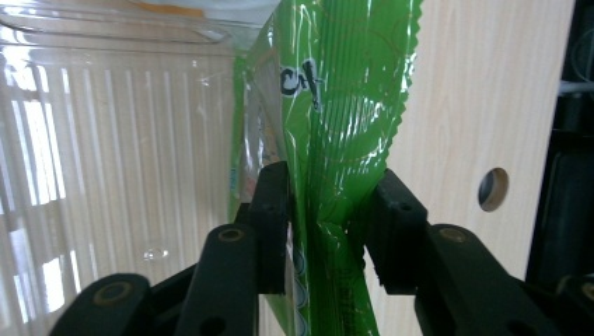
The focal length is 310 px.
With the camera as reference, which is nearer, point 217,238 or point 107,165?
point 217,238

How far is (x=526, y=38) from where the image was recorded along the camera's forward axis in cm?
30.1

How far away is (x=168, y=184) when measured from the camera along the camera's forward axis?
0.648 feet

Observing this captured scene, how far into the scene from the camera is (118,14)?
6.68 inches

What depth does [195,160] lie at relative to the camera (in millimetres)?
201

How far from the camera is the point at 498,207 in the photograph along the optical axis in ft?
1.10

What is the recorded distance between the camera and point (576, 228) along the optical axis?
80.5 centimetres

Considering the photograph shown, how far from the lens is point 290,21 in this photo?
74 millimetres

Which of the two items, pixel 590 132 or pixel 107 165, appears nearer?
pixel 107 165

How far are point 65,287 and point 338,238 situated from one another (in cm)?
19.2

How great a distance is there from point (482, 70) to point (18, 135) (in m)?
0.36

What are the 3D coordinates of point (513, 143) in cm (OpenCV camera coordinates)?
(23.3, -2.6, 32.5)

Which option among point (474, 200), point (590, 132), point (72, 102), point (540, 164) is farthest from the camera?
point (590, 132)

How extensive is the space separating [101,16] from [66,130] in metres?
0.07

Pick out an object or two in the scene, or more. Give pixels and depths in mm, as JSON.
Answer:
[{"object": "packet", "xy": [343, 105], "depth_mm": 79}]

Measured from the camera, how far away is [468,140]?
0.974ft

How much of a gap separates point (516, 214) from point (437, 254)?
0.37 m

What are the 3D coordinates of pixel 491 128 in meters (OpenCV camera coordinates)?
(0.197, -0.040, 0.306)
